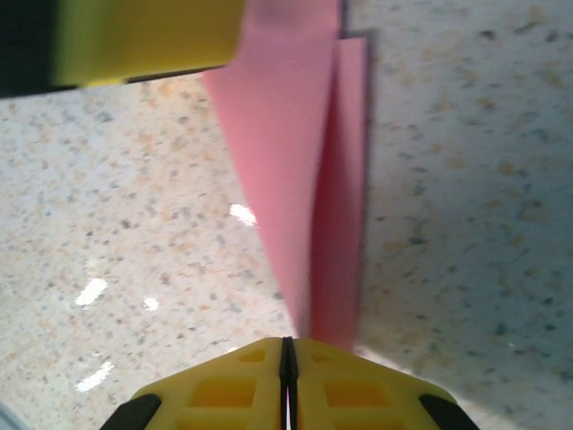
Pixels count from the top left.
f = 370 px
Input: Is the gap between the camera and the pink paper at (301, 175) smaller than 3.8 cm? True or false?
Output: False.
